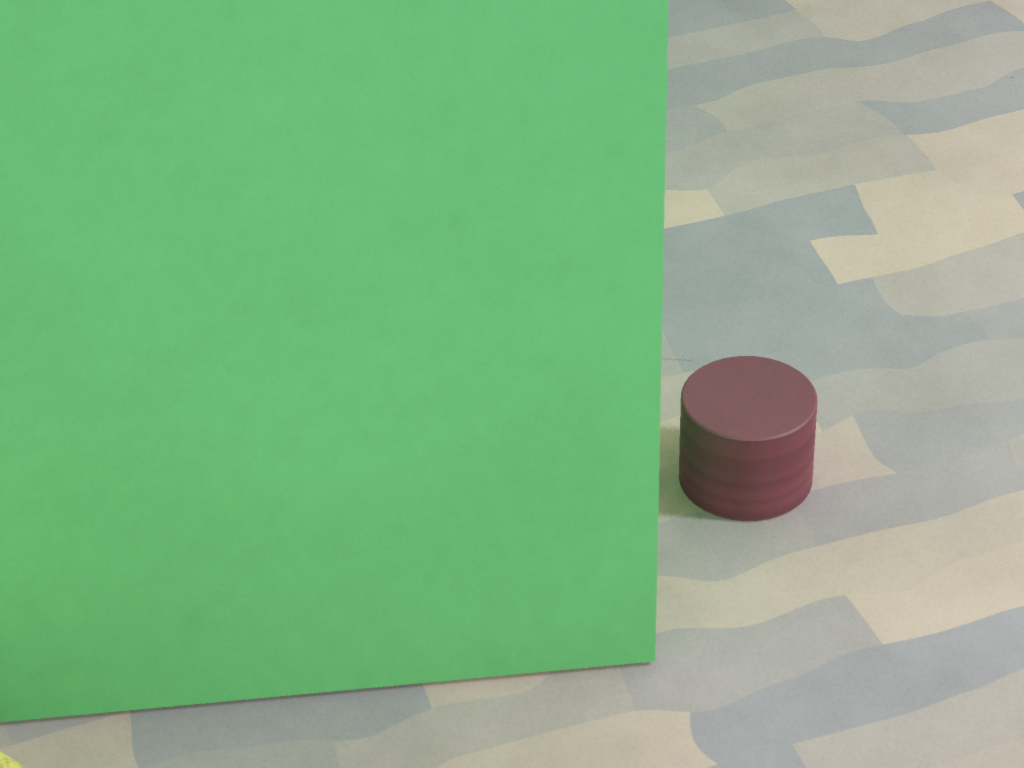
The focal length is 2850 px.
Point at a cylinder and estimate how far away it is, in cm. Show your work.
Pixel: (747, 438)
Opposite edges: (742, 520), (751, 356)
Span in pixels = √((751 - 742)² + (520 - 356)²) = 164 px
True span ≈ 4.1 cm
Depth = focal length × true span / span in pixels = 2850 × 4.1 / 164 = 71.2 cm
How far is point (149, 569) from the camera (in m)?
0.615
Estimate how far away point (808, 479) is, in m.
0.692
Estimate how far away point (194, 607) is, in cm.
62.4
